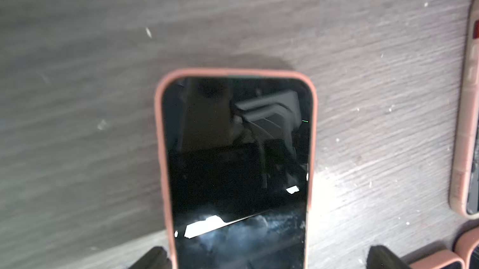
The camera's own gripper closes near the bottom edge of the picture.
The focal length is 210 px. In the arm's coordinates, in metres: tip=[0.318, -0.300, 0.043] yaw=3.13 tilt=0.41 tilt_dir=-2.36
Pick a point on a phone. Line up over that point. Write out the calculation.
Phone: at (238, 187)
Going straight down, the gripper lands at: (253, 234)
Gap right in the picture ≈ -0.007 m
Gap up in the picture ≈ 0.027 m
Picture right, in the arm's axes = (cos(yaw), sin(yaw)) = (cos(3.13), sin(3.13)) = (-1.000, 0.012)
Picture up, in the arm's axes = (-sin(yaw), cos(yaw)) = (-0.012, -1.000)
Move = gap right * picture right + gap up * picture up = -0.007 * (-1.000, 0.012) + 0.027 * (-0.012, -1.000) = (0.007, -0.027) m
New position = tip + move = (0.318, -0.300) + (0.007, -0.027) = (0.325, -0.327) m
Distance to move = sqrt(0.007^2 + (-0.027)^2) = 0.028 m
Lined up to begin with (within 0.02 m)? 0.028 >= 0.02, so no
